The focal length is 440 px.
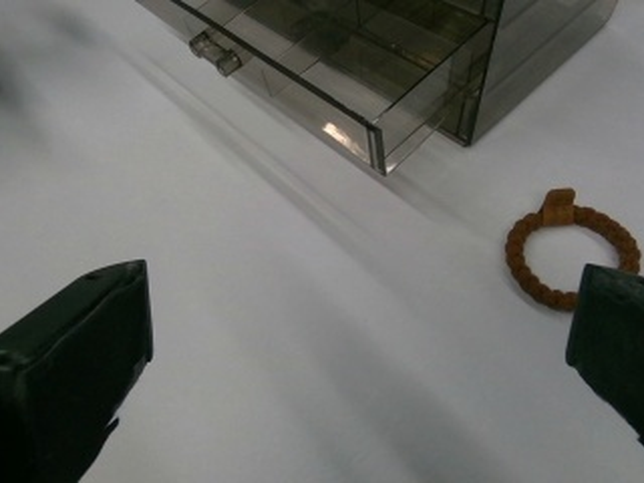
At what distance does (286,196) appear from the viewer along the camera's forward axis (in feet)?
0.773

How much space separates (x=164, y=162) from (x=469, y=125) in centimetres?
17.5

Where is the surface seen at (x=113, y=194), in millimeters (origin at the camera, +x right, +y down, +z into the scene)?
(-123, -28, 255)

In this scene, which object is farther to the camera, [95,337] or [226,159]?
[226,159]

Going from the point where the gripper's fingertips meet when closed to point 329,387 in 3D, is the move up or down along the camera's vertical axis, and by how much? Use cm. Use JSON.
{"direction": "down", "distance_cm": 5.5}

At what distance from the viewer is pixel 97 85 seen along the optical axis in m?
0.309

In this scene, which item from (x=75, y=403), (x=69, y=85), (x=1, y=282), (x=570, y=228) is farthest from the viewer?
(x=69, y=85)

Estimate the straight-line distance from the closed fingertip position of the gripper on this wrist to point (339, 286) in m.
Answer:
0.094

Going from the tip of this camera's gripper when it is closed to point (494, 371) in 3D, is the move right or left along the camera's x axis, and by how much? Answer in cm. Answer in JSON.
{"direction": "right", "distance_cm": 6.3}

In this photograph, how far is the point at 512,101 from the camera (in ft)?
0.771

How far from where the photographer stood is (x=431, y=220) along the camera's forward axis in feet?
0.706

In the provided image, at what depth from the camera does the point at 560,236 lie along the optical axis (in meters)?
0.203

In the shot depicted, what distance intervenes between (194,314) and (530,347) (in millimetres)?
149

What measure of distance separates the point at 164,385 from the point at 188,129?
0.511ft

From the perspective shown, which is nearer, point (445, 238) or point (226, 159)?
point (445, 238)

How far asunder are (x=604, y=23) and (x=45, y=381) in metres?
0.331

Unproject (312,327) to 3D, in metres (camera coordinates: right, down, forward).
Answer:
(-0.004, 0.039, 0.198)

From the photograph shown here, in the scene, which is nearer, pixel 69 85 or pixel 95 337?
pixel 95 337

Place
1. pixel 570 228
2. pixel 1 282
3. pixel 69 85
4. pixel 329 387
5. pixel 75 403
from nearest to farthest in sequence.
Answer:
pixel 75 403 → pixel 329 387 → pixel 570 228 → pixel 1 282 → pixel 69 85

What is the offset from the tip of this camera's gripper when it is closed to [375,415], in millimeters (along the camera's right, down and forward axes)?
(15, 63, 63)

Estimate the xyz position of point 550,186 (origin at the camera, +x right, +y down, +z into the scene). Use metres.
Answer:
(0.112, -0.027, 0.217)

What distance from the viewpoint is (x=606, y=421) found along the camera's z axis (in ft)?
0.534

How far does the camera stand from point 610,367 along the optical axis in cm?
7.9

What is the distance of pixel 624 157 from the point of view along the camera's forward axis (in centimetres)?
21.9

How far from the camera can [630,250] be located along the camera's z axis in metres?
0.191

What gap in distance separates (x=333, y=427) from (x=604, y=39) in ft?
0.886
